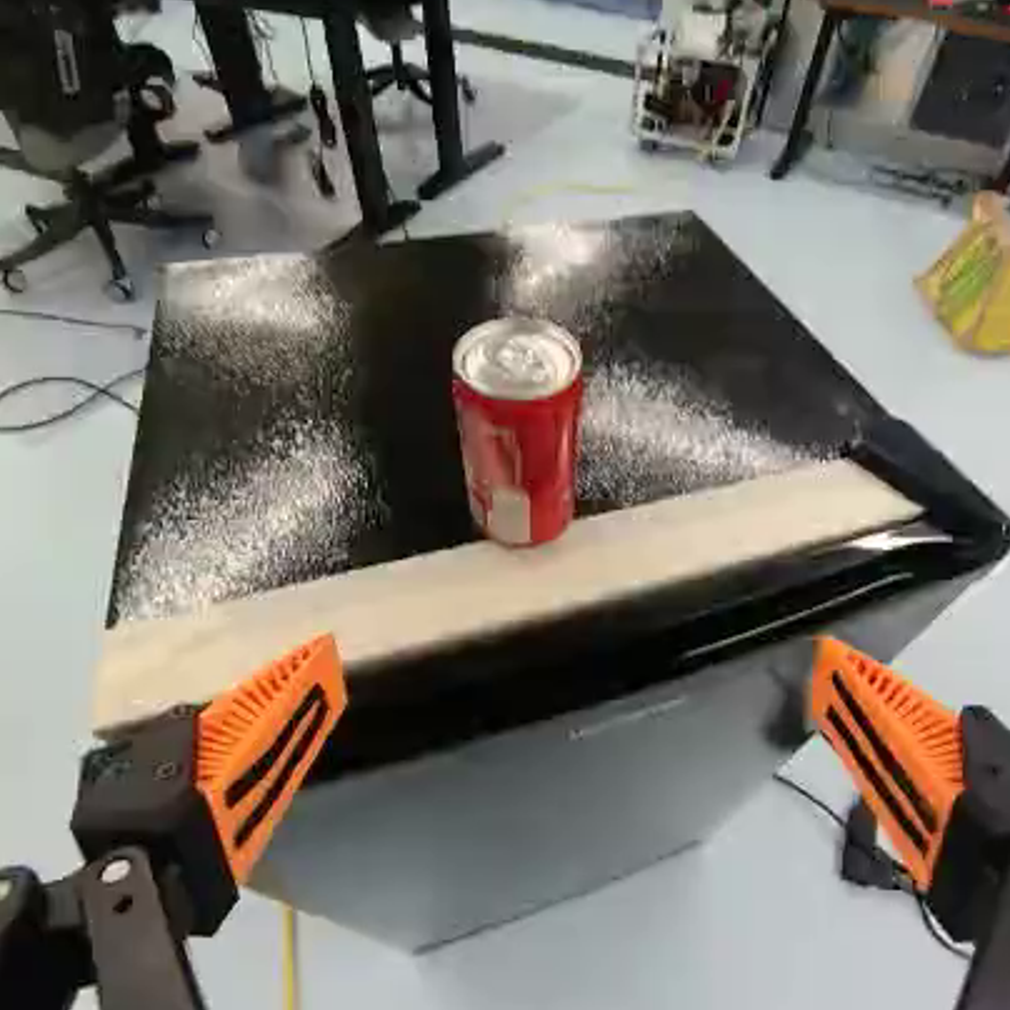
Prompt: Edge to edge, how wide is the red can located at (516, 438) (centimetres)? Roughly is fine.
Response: I'd say 5 centimetres.

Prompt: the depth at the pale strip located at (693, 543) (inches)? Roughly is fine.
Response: Approximately 13 inches.

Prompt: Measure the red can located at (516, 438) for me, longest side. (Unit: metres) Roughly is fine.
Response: Around 0.11 metres long.

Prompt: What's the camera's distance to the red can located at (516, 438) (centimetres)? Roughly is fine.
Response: About 26 centimetres.

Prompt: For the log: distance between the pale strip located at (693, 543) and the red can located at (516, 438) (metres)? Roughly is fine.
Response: Just about 0.12 metres.

